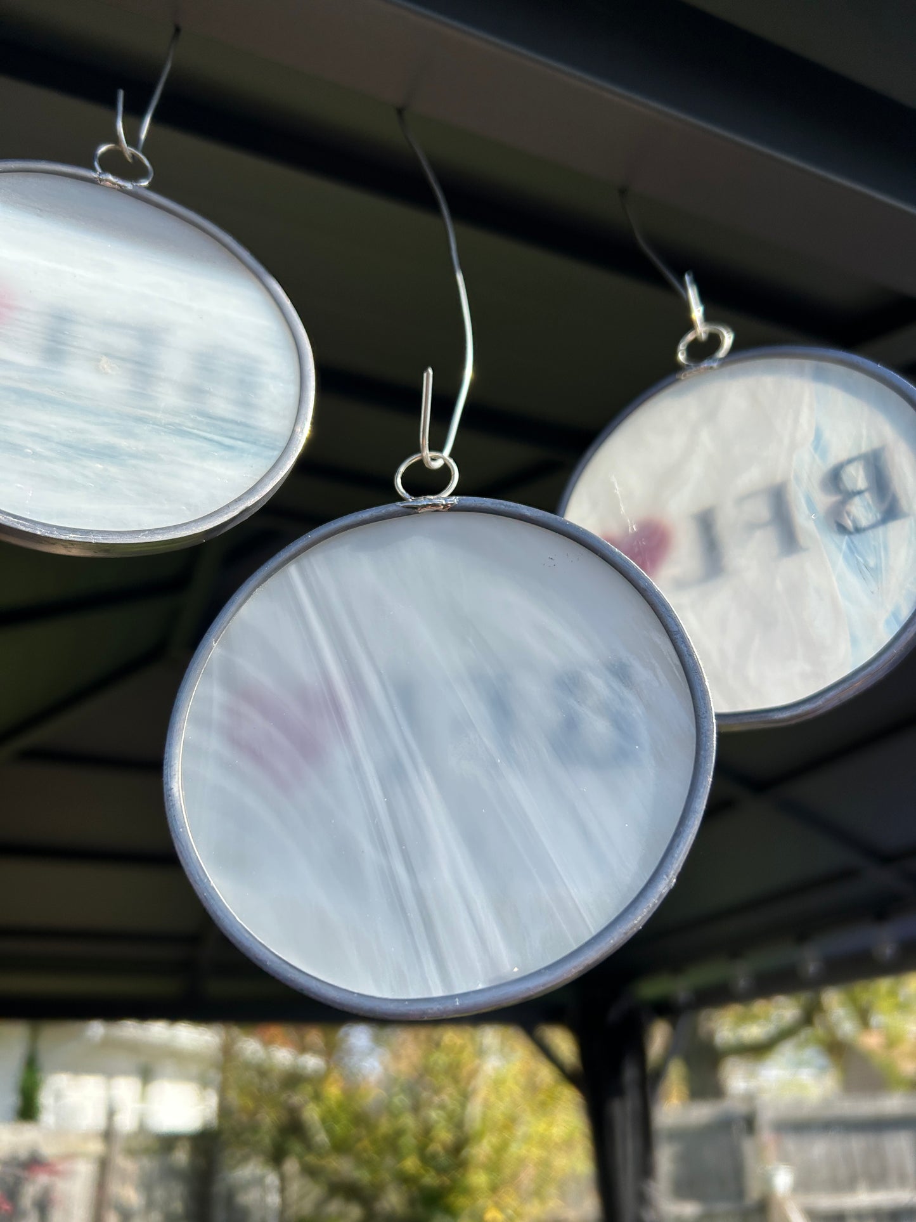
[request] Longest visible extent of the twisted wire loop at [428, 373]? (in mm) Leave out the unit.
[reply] 71
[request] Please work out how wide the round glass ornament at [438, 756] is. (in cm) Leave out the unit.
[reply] 8.5
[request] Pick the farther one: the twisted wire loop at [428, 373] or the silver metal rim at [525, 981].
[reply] twisted wire loop
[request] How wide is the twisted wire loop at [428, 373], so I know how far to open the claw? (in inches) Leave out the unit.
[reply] 0.4
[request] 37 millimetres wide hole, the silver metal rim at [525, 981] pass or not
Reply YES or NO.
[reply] NO
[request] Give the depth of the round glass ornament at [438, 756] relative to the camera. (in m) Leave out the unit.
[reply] 0.225
